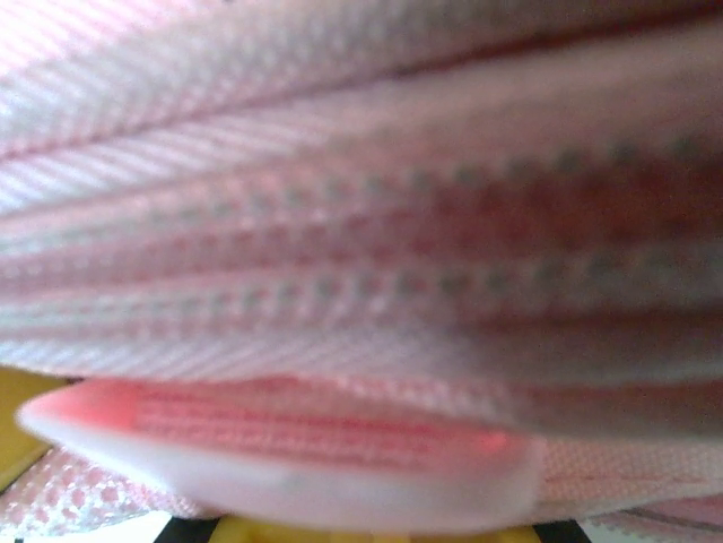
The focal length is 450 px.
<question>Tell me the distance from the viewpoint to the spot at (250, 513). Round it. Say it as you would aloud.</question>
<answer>Six centimetres.</answer>
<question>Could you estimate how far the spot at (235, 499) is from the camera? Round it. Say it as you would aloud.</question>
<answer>Six centimetres.</answer>
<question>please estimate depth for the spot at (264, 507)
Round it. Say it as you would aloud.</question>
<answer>Six centimetres.</answer>
